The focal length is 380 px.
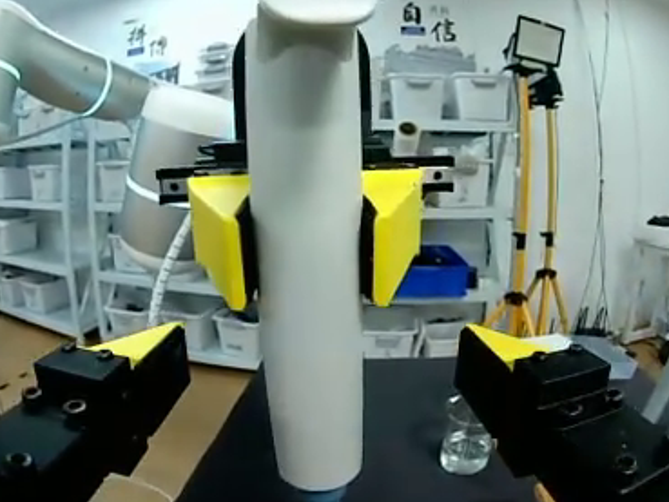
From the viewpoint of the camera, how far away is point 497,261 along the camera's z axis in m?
2.159

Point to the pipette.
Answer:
[310,136]

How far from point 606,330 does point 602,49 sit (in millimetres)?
2031

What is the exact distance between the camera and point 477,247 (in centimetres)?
229.7

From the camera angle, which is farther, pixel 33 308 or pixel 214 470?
pixel 33 308

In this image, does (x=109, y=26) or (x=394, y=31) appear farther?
(x=109, y=26)

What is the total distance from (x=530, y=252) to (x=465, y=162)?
965 millimetres

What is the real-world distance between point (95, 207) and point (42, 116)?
80.7 cm

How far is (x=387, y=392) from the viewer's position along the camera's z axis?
0.585m

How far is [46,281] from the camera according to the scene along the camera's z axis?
2.261 m

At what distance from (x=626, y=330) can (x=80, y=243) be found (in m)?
4.020

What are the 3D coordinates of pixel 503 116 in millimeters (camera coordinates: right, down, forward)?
(834, -631, 1661)

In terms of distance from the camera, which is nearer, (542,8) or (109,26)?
(542,8)

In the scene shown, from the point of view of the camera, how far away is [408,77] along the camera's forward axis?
5.513 ft

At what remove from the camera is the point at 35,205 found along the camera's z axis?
76.26 inches

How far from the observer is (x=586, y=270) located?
7.318 feet

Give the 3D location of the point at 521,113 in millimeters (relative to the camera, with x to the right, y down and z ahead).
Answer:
(873, -608, 1537)

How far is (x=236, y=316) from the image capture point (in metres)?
2.081
